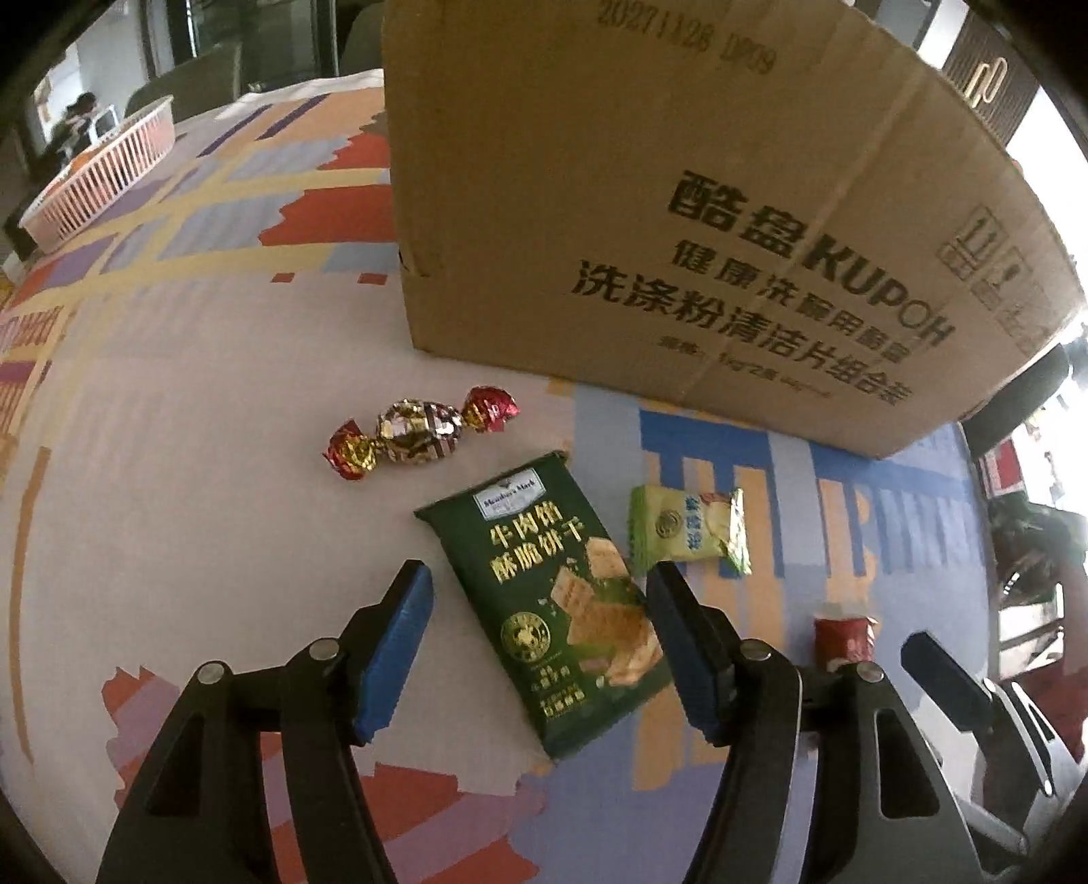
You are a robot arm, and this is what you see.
the depth move for the cardboard box at 742,210 to reach the green biscuit packet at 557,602, relative to the camera, is farther
compared to the cardboard box at 742,210, the green biscuit packet is more to the left in this shot.
The cardboard box at 742,210 is the target; the vertical direction the green biscuit packet needs to travel in the image is up.
